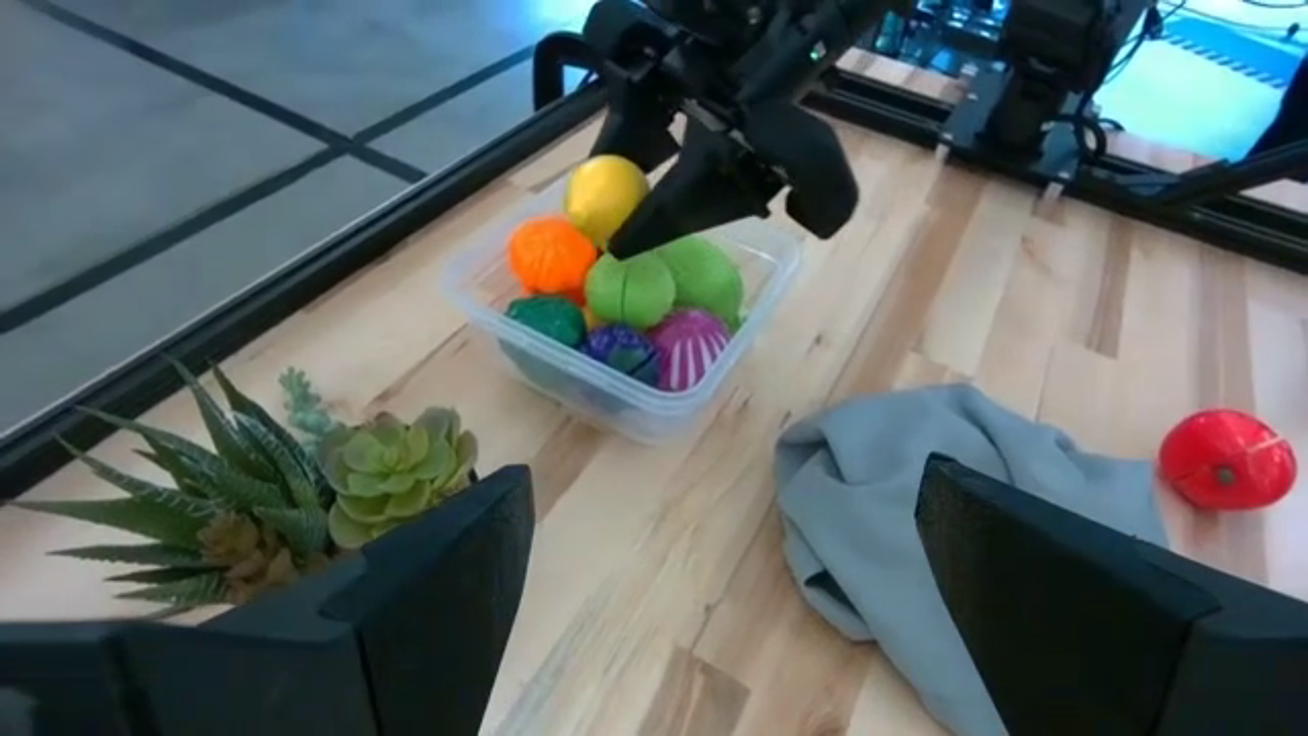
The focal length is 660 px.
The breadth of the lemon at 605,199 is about 4 cm.
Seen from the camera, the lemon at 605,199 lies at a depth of 32 cm.
